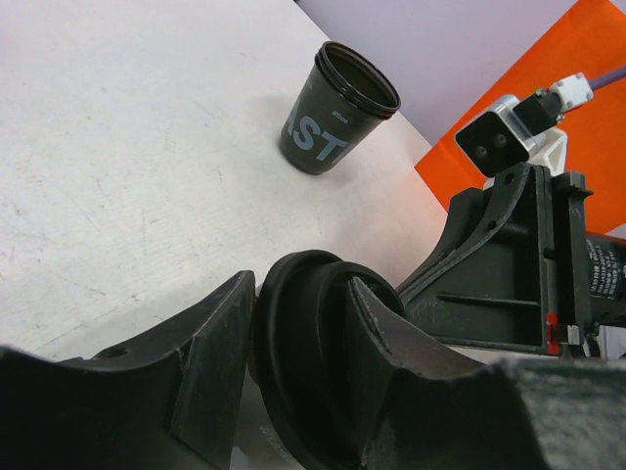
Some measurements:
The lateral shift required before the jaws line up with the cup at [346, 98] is 3.1 cm right.
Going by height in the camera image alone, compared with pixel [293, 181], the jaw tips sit lower.
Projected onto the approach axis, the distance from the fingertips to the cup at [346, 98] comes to 21.0 cm.
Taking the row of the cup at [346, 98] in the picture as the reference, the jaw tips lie below it.
